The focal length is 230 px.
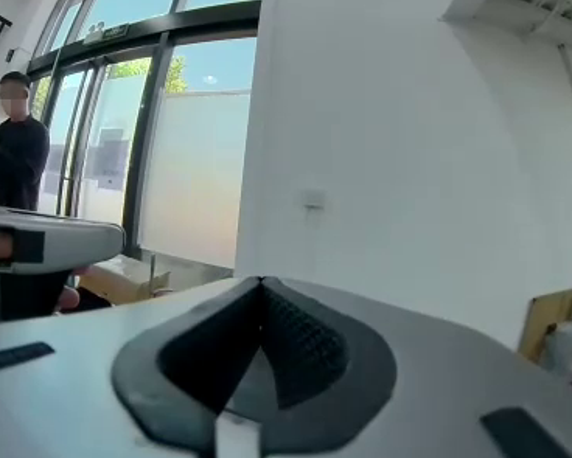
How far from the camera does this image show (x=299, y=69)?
1.05 meters

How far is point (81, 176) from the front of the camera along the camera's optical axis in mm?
1647

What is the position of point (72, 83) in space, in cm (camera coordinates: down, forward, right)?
(-143.5, 159.3, -234.4)

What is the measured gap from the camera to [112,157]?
1589mm

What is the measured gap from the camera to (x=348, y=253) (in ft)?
3.72

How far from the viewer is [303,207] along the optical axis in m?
1.14

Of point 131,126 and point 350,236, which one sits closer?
point 350,236

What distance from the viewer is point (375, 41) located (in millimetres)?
984

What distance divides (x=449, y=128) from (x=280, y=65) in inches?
38.17

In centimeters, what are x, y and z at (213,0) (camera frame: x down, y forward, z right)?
(-185.9, 127.7, -58.6)

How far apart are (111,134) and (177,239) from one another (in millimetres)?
1140

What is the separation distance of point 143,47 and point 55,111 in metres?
1.38

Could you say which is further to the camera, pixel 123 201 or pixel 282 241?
pixel 123 201

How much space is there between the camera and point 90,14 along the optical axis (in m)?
1.44

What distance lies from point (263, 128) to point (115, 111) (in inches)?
60.48

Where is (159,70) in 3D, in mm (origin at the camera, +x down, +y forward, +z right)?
(-1230, 1419, -1028)

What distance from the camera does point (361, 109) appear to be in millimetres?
1048

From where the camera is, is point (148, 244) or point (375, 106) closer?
point (375, 106)

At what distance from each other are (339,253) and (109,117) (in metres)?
2.15

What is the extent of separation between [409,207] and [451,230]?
0.827ft

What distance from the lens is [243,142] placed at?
1.43 m
